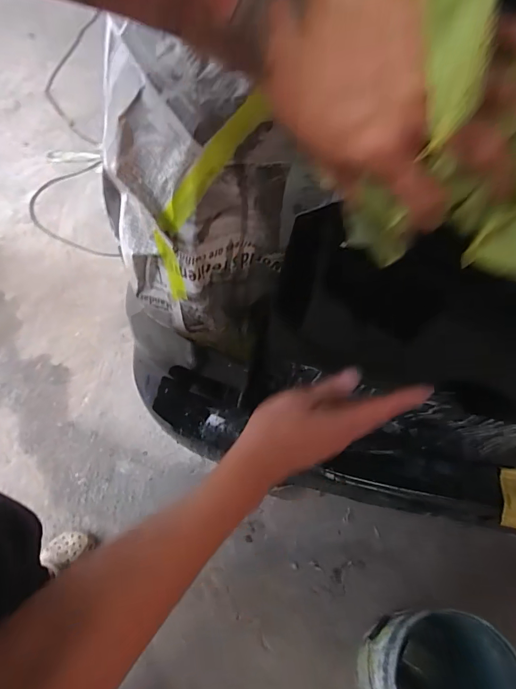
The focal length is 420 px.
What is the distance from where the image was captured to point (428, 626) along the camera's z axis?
3.330 feet

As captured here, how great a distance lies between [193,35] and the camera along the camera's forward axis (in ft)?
0.75

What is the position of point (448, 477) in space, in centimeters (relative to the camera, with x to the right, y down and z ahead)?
(30.7, 22.3, 67.3)

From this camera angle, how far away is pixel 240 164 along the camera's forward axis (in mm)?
337

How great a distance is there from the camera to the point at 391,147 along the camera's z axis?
0.23m

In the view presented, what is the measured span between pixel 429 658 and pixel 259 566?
47.9 cm

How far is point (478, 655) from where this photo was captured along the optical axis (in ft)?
3.00

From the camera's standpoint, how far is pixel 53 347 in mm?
1460

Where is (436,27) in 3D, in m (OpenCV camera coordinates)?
(0.082, -0.145, 0.219)

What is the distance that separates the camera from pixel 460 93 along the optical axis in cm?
21.1

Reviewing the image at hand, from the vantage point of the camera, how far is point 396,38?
226mm

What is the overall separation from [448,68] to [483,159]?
4.9 centimetres

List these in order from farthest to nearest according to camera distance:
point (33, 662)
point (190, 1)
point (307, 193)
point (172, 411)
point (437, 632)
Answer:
point (437, 632) → point (172, 411) → point (307, 193) → point (33, 662) → point (190, 1)

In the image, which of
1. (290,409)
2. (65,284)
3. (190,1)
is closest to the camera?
(190,1)

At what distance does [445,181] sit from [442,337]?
0.24 meters

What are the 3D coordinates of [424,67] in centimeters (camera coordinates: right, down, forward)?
(7.8, -12.9, 22.1)

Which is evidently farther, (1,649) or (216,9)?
(1,649)

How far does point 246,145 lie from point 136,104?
82 millimetres

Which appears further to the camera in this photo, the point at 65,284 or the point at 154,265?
the point at 65,284

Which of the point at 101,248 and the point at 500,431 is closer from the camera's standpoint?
the point at 500,431

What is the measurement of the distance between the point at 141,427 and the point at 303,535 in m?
0.62

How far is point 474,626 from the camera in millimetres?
966

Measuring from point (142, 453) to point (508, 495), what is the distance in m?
0.99
